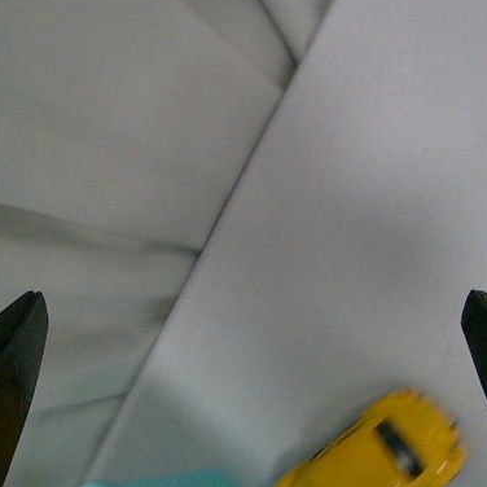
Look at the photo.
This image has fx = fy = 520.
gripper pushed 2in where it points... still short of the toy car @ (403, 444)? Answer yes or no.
Yes
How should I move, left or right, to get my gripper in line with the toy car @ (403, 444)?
right
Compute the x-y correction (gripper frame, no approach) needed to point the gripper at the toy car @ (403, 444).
3.3in right / 6.0in down
